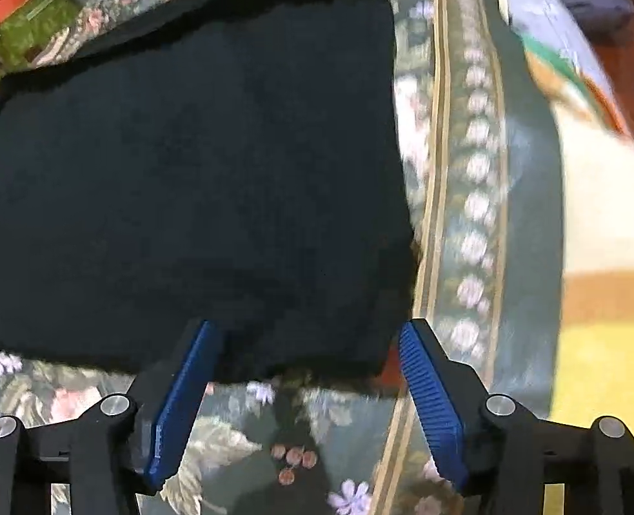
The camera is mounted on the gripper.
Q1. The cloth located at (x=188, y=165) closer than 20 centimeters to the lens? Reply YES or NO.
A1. YES

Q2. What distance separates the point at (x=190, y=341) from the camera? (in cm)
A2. I'd say 9.5 centimeters.

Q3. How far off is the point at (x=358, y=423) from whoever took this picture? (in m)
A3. 0.151 meters, roughly.

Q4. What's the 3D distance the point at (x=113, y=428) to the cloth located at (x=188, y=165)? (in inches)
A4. Around 5.2 inches.

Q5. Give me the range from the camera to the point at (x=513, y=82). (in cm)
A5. It's about 17.6 centimeters away.

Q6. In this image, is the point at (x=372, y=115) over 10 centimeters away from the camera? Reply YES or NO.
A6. YES

